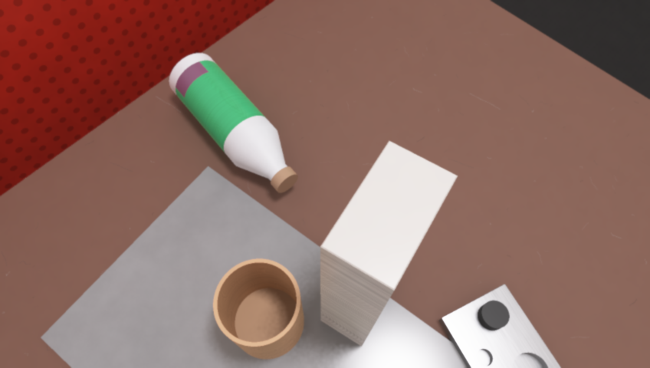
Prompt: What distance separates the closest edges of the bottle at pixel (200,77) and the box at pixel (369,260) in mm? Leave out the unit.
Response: 111

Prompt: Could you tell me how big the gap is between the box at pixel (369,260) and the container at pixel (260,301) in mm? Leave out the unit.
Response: 18

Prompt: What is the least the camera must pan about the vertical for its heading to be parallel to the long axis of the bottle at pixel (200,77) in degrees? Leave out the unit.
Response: 40

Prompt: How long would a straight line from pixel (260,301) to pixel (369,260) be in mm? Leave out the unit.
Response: 263

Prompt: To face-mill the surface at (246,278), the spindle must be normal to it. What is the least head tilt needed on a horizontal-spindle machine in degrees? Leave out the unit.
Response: 0

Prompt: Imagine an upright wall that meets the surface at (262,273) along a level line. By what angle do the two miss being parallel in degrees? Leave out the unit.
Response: 0

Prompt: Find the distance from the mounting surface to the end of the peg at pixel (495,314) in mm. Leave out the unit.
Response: 16

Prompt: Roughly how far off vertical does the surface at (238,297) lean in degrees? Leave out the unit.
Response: 0

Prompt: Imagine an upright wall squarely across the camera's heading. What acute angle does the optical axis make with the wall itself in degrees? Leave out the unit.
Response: 26

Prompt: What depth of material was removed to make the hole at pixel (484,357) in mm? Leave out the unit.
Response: 10

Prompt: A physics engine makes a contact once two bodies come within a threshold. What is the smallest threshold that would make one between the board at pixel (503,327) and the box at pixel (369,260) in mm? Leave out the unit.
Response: 57

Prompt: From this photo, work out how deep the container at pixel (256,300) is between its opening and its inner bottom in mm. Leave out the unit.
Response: 96

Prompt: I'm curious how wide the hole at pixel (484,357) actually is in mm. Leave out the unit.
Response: 17

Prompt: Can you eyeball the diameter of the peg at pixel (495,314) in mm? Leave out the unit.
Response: 28

